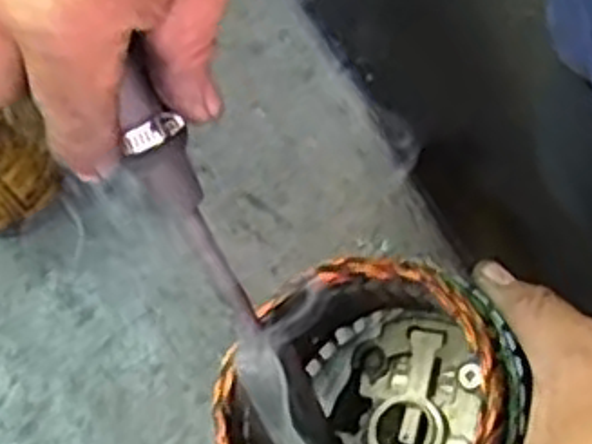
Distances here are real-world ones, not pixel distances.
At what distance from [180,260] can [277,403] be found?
18.1cm

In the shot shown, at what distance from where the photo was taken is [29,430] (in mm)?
546

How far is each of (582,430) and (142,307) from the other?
27.8 centimetres

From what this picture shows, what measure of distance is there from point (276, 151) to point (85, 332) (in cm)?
14.7

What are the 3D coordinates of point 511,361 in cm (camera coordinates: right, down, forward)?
(8.6, 5.6, 40.0)

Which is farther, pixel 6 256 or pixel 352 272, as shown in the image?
pixel 6 256

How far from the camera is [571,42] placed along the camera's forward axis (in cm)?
64.1

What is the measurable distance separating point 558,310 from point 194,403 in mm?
225

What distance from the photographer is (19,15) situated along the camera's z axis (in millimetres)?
273

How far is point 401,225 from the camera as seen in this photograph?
570 mm

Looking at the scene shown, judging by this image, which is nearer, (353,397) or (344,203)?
(353,397)

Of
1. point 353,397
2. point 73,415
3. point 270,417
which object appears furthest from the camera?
point 73,415

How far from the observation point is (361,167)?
0.593 metres

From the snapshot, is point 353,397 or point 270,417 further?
point 353,397

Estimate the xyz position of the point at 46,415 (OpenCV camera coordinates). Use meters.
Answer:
(-0.130, 0.102, 0.548)

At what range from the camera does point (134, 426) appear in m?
0.544

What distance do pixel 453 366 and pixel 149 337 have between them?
0.589 feet

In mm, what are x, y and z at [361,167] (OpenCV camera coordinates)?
(38, -31, 593)

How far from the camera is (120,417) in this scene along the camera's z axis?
1.796 ft

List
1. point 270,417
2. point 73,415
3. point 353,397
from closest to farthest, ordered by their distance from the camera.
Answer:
point 270,417 → point 353,397 → point 73,415

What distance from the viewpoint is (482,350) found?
15.54 inches

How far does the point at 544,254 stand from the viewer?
1.289 meters

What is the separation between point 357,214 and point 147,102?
0.827 ft
